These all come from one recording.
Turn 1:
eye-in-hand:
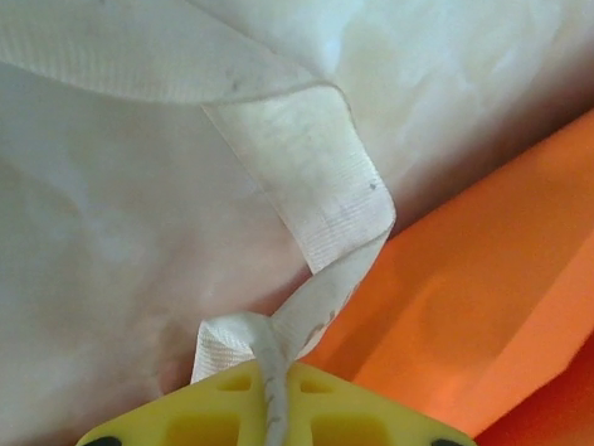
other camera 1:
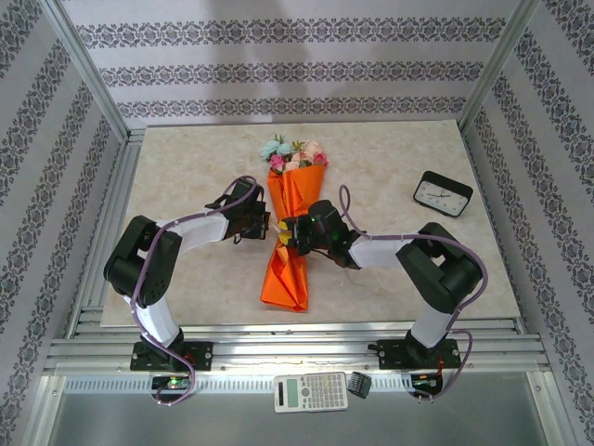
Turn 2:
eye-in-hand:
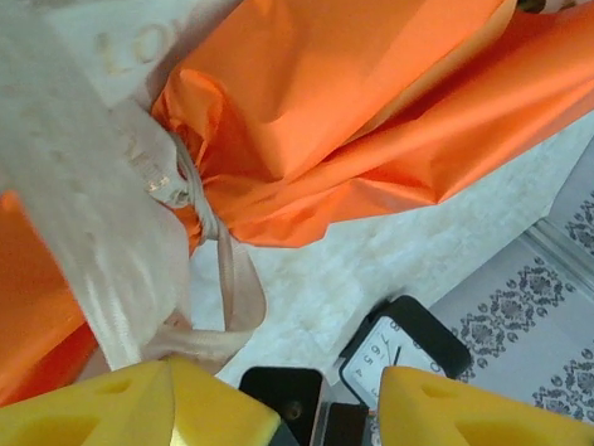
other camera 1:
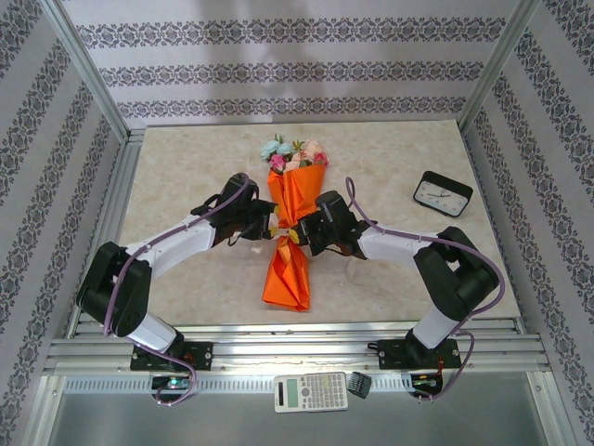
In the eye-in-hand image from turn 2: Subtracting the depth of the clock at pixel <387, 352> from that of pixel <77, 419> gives -47.7 centimeters.
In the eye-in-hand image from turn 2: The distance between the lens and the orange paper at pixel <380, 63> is 13.7 centimeters.
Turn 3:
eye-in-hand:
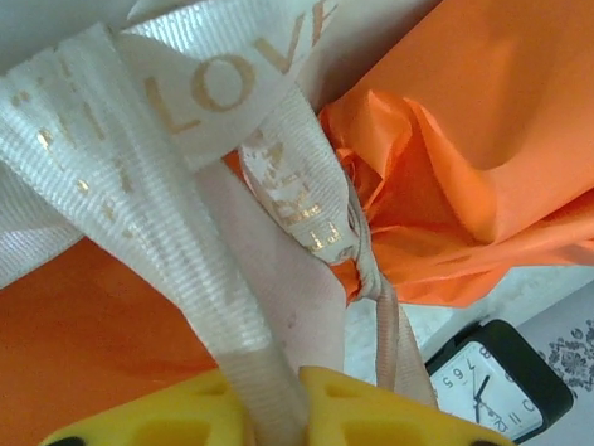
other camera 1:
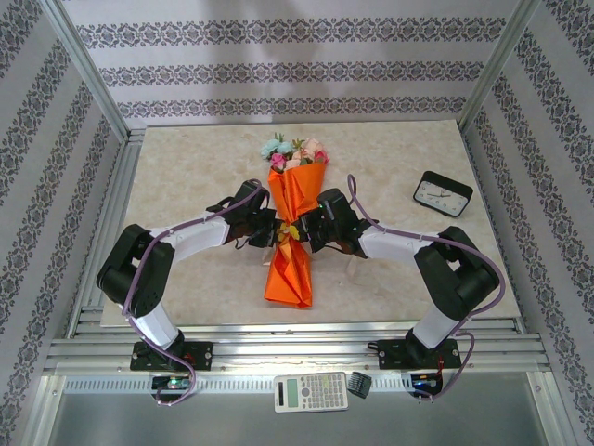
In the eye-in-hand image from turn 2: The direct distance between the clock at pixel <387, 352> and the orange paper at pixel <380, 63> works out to 45.7 centimeters.
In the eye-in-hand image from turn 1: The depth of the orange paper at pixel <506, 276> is 12.4 centimeters.
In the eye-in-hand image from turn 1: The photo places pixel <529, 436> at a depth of 13.3 centimeters.
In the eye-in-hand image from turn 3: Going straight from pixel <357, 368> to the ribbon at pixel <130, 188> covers 36.2 centimeters.
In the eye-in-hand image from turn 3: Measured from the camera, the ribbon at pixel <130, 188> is 6.1 centimeters away.
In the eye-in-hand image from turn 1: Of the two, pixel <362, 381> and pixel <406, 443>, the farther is pixel <362, 381>.
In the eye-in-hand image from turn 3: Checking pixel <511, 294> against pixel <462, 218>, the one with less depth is pixel <462, 218>.
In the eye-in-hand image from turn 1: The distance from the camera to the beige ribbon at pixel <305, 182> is 11.0 centimeters.
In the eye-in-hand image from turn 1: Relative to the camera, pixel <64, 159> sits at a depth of 7.7 centimeters.
